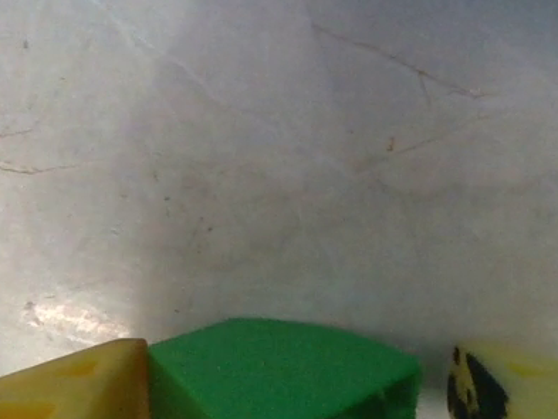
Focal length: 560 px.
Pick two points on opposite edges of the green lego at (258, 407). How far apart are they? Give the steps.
Physical size ≈ 4.0 cm
Edge pixels: (151, 407), (415, 407)
Apparent size = 415 - 151 = 264 px
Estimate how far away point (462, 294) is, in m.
0.089
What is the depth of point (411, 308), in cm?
9.1
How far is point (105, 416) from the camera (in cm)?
7.6
